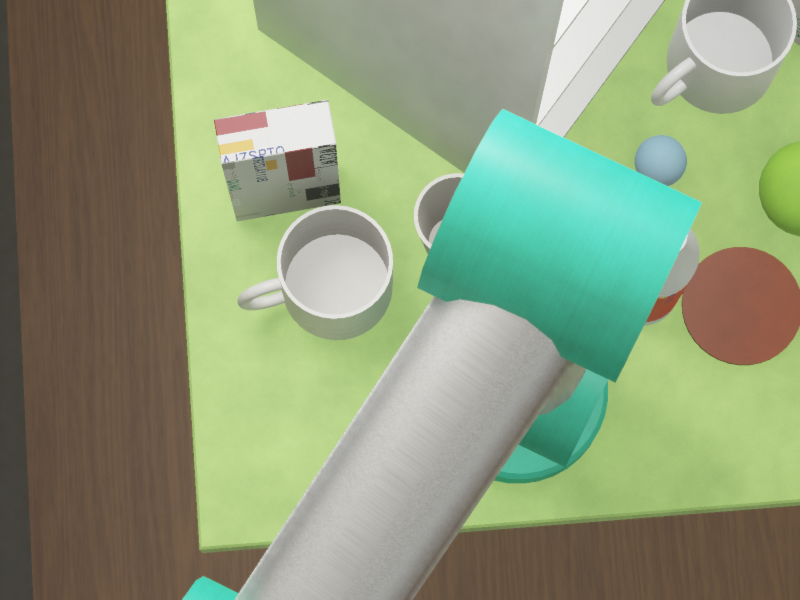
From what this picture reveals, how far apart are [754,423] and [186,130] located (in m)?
0.526

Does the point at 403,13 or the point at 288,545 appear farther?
the point at 403,13

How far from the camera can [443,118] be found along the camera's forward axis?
1.748 m

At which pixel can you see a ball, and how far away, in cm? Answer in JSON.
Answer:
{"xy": [661, 159], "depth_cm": 180.9}

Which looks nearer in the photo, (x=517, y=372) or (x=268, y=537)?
(x=517, y=372)

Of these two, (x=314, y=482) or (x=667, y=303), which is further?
(x=667, y=303)

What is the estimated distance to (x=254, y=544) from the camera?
1785 millimetres

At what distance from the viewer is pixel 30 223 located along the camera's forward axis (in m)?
2.536

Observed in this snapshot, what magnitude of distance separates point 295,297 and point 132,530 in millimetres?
720

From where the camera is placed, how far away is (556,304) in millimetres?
1167

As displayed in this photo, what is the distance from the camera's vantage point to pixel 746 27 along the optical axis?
6.149ft

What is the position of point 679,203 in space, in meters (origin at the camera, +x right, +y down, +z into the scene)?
(0.148, -0.051, 1.181)

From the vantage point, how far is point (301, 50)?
1844 millimetres

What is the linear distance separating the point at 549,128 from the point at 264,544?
415 mm

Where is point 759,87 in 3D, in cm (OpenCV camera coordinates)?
(29.2, -17.2, 181.1)

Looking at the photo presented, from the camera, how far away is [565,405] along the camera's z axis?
1.634 meters

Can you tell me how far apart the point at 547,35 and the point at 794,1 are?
1.476 feet

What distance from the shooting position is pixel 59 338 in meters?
2.507

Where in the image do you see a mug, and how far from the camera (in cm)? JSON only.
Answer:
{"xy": [330, 274], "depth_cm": 182.7}
